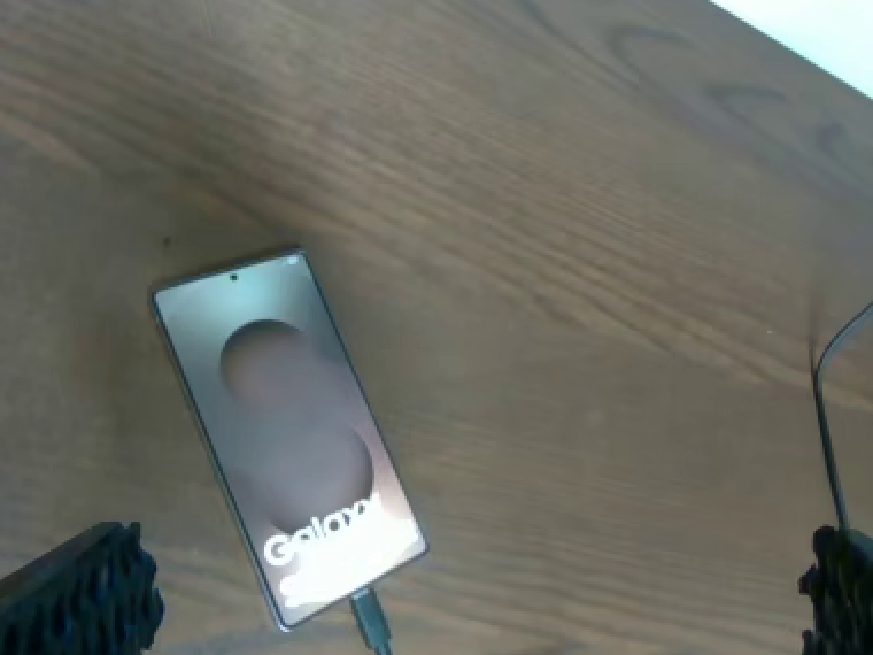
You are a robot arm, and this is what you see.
Input: Give me the width of the phone seen at x=290, y=430, please. (Unit: cm) Number only.
Output: 7.3
Input: how big is the phone seen at x=290, y=430 lengthwise
(Unit: cm) Number only.
Output: 15.9
Input: Let me know the depth of the phone seen at x=290, y=430. (Unit: cm) Number only.
Output: 34.3
